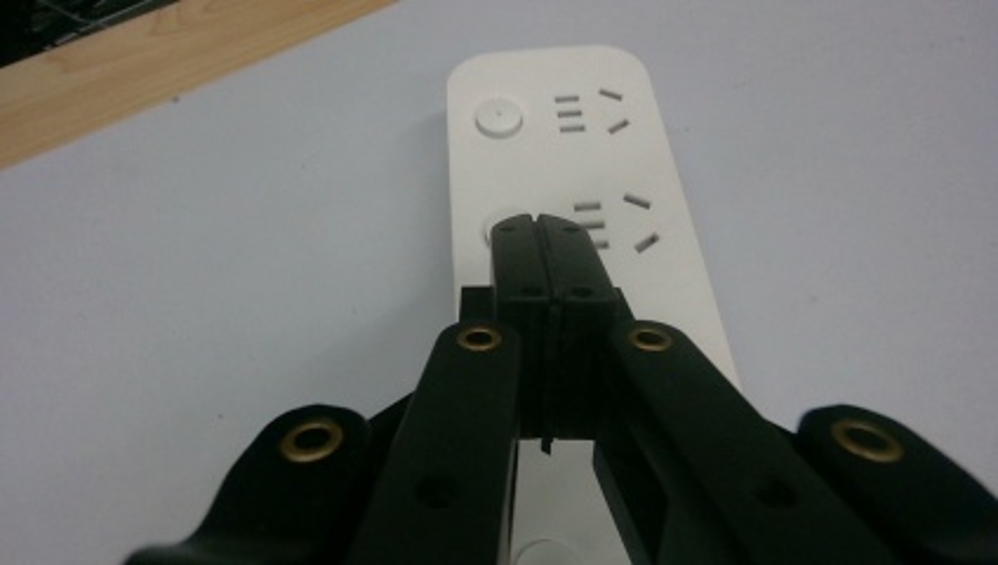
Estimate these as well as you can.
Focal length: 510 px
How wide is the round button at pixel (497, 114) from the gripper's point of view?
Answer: Approximately 1.5 cm.
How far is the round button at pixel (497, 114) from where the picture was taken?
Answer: Approximately 16.6 cm.
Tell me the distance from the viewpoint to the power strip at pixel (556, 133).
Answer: Approximately 16.3 cm.
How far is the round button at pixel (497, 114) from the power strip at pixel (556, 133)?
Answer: Approximately 2.0 cm.
